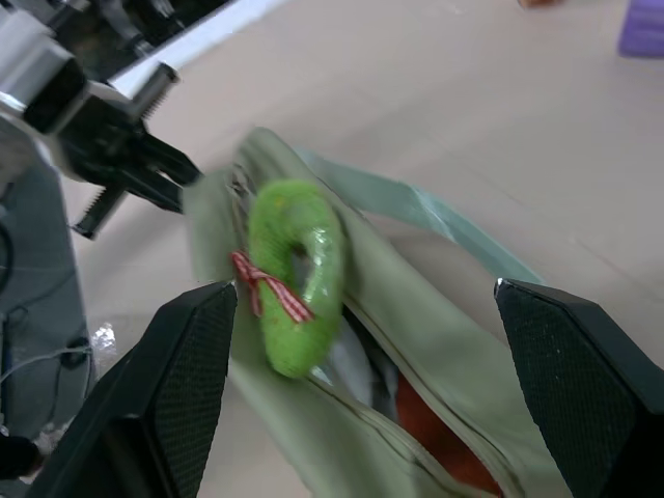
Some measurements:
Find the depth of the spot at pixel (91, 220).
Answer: 25.8 centimeters
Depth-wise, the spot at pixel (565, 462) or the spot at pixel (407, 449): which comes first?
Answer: the spot at pixel (565, 462)
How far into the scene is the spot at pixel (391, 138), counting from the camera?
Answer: 40.7 centimeters
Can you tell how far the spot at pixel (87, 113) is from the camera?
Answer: 24.7 centimeters
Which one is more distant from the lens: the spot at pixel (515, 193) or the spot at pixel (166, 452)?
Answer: the spot at pixel (515, 193)
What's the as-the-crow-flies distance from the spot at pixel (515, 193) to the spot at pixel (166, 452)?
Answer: 33.3 centimeters
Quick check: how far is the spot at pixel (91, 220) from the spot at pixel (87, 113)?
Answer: 6.6 centimeters
